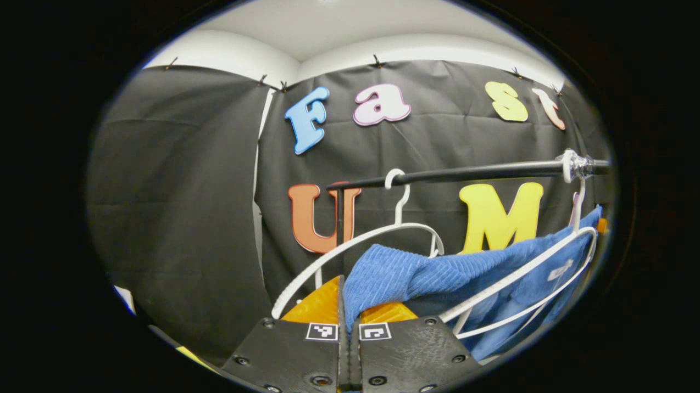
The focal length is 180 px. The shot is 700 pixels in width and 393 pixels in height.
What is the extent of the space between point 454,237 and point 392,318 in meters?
0.470

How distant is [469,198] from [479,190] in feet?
0.141

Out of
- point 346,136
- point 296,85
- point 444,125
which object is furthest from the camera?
point 296,85

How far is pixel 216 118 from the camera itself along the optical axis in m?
0.482

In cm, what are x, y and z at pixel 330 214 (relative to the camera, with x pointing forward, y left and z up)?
(57.3, 6.4, -6.9)

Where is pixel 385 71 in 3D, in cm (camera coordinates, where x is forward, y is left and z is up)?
(51.2, -13.9, 55.8)

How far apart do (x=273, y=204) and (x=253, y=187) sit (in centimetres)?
13.0

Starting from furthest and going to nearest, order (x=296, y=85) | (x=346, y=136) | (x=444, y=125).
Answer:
(x=296, y=85) → (x=346, y=136) → (x=444, y=125)

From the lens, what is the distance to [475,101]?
40.4 centimetres

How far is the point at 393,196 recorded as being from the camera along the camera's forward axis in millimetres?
508

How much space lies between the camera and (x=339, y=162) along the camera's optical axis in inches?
22.23

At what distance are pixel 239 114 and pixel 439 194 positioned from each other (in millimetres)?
830

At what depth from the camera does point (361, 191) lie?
1.757 feet

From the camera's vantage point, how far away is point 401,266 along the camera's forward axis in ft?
0.348

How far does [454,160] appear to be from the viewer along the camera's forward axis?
17.19 inches

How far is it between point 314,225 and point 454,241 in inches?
18.11

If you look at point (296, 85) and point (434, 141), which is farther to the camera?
point (296, 85)

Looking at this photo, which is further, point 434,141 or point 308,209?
point 308,209

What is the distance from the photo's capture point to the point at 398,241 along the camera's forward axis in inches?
19.99

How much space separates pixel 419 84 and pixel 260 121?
66.7 cm

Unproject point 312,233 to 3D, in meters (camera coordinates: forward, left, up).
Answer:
(0.591, 0.132, -0.147)

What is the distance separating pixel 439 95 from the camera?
45.1cm

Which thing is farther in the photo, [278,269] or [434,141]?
[278,269]
